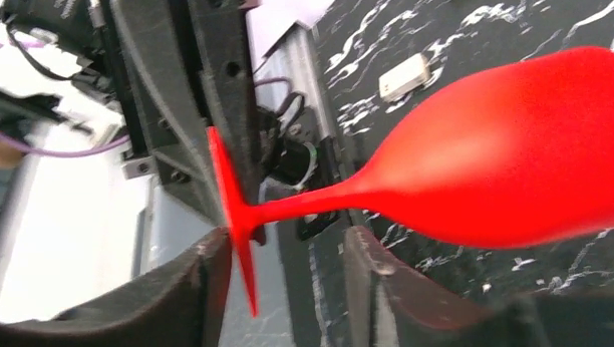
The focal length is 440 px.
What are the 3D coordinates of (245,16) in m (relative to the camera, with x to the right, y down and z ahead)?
(-0.031, -0.078, 0.219)

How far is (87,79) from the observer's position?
0.33 meters

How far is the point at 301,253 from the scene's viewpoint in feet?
1.80

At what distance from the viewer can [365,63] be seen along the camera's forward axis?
577 millimetres

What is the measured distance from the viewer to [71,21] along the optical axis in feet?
0.86

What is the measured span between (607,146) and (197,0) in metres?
0.18

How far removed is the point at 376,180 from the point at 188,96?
90mm

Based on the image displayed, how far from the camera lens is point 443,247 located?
15.67 inches

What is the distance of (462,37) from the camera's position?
1.522ft

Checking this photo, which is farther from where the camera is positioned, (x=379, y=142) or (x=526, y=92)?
(x=379, y=142)

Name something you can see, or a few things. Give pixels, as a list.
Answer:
- red wine glass (536, 148)

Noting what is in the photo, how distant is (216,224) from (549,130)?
0.461ft

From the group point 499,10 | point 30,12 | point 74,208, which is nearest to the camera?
point 30,12

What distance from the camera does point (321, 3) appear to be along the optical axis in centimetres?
72.0

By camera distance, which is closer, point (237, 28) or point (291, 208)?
point (291, 208)

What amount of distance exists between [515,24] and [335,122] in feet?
0.81

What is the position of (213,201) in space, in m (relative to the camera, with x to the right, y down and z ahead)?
(-0.041, 0.012, 0.191)

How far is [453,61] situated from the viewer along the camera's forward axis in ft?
1.51
